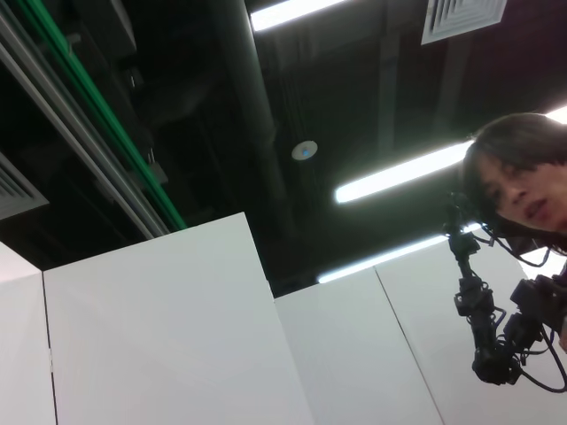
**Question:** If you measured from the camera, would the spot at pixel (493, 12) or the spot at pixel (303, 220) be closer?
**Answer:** The spot at pixel (493, 12).

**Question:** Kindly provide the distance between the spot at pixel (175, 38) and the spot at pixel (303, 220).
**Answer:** ~211 cm.

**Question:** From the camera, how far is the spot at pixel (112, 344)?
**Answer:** ~91 cm.

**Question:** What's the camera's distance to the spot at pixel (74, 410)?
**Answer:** ~85 cm.

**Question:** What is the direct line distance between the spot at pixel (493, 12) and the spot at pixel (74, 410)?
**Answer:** ~286 cm.

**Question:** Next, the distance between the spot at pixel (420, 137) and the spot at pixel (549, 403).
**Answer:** ~311 cm.

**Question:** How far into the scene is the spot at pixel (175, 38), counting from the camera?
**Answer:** ~271 cm.

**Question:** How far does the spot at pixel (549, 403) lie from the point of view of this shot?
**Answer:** ~130 cm.

